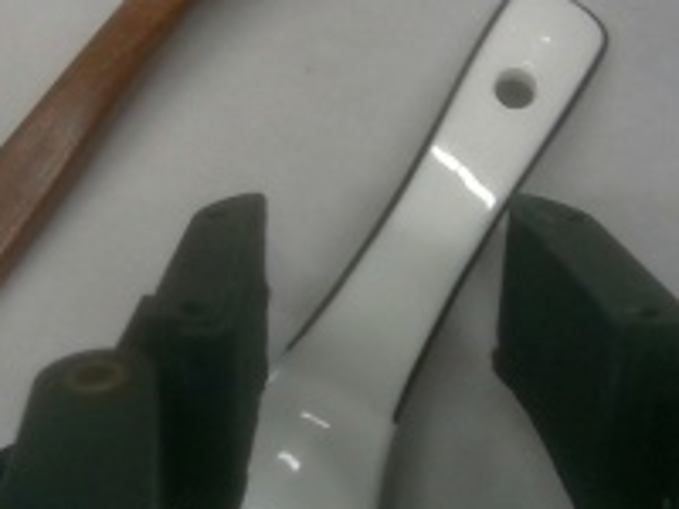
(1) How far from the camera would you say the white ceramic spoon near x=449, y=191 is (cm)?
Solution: About 10.5 centimetres.
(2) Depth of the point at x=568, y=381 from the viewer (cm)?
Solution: About 7.8 centimetres.
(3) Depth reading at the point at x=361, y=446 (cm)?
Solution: About 10.6 centimetres.
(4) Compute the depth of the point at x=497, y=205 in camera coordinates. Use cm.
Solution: About 10.6 centimetres.
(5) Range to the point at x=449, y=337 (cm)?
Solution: About 11.7 centimetres.
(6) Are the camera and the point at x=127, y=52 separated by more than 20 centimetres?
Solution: No.
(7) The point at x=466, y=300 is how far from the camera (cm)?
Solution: About 11.7 centimetres.
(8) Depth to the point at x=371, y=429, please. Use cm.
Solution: About 10.6 centimetres.
